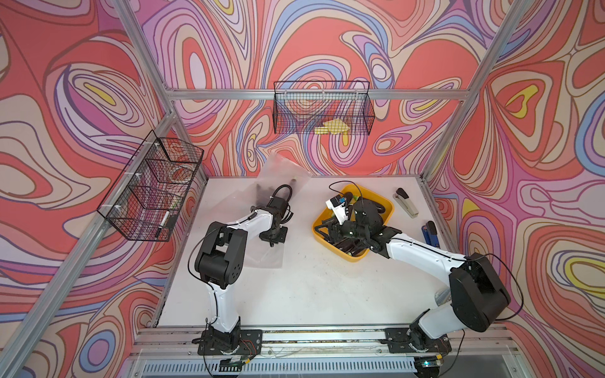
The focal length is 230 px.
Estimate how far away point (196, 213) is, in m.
1.114
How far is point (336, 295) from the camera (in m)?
0.851
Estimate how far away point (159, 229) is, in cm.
72.0
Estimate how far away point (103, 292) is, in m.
0.641
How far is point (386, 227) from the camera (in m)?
0.673
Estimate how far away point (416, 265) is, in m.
0.557
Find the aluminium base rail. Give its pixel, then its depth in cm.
(150, 344), 75.8 cm
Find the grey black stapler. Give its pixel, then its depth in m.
(400, 197), 1.097 m
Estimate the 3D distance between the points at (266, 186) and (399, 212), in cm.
65.7
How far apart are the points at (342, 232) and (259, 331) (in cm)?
42.8
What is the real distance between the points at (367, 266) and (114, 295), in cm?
84.0
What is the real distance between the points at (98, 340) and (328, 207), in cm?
74.0
